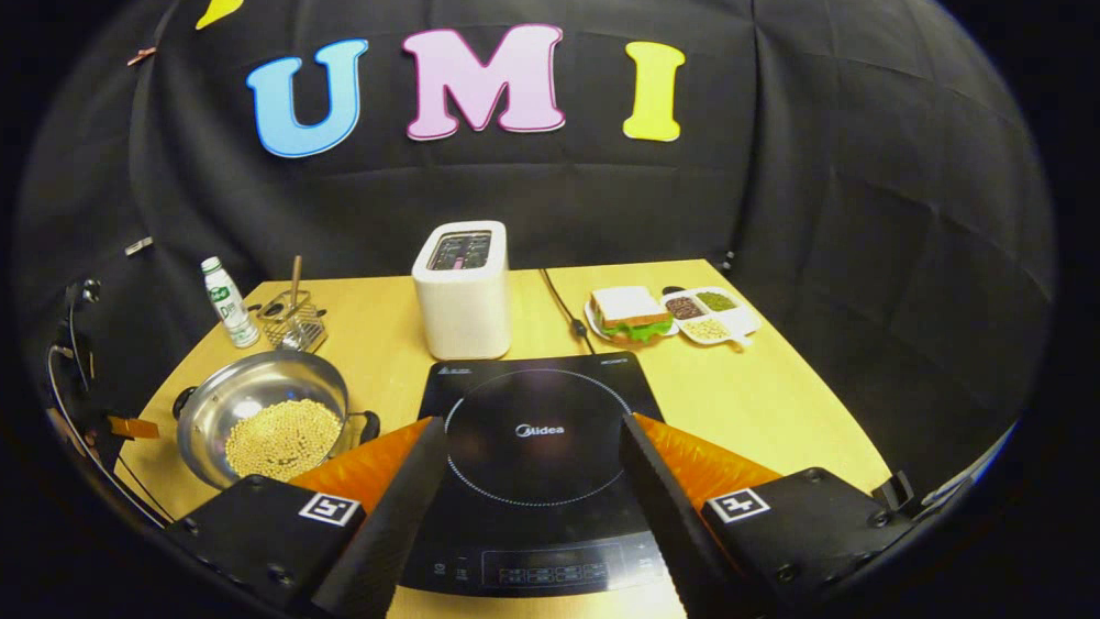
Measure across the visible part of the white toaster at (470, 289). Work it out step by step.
True size ≈ 12.8 cm
Endpoints: (416, 292), (507, 288)
Size in the image = √((507 - 416)² + (292 - 288)²) = 91 px
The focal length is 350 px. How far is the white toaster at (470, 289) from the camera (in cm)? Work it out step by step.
Distance = focal length · true size / size in the image = 350 · 12.8 / 91 = 49.2 cm
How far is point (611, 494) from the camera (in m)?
0.261
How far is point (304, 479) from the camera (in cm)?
7.7
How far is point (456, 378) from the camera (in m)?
0.436
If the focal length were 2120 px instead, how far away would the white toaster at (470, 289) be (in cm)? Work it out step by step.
Distance = focal length · true size / size in the image = 2120 · 12.8 / 91 = 298.2 cm
